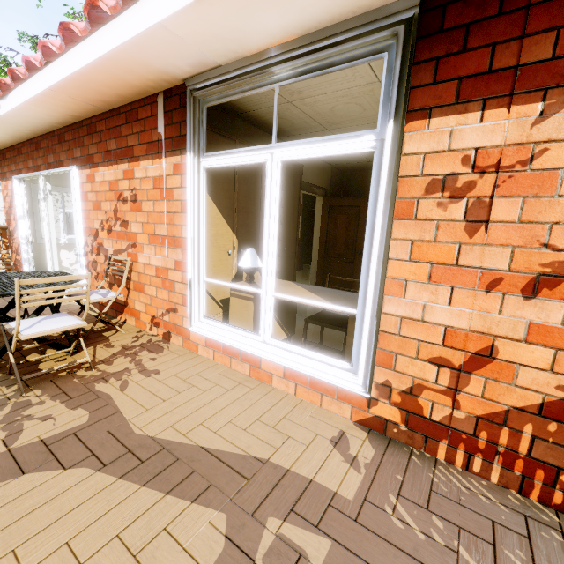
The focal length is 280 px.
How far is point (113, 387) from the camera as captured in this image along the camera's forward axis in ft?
7.85

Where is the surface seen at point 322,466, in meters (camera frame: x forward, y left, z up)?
(1.71, -0.24, -1.12)

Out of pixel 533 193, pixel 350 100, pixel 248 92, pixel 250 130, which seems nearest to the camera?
pixel 533 193

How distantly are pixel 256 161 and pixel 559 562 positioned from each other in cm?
292

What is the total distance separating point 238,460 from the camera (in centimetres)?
172

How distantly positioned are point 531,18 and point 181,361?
3.41 metres

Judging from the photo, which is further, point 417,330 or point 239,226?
point 239,226

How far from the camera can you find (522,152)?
4.64 ft

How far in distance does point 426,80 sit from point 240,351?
2.45m

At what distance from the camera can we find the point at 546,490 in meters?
1.53

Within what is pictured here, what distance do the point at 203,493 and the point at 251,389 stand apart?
3.27 ft

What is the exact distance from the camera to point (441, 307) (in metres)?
1.70

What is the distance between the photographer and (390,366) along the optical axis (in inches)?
75.5

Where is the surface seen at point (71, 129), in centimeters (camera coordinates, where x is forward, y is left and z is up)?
(408, 304, 221)

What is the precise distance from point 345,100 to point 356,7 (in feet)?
4.81

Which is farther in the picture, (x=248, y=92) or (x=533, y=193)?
(x=248, y=92)

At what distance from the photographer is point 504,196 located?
147 cm

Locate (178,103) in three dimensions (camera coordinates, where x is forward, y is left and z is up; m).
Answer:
(2.77, 1.02, 1.75)

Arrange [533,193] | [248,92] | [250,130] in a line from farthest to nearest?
[250,130] → [248,92] → [533,193]

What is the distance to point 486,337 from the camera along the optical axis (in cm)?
159

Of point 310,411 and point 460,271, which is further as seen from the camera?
point 310,411

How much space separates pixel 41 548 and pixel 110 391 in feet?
3.96

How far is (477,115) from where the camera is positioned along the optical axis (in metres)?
1.49
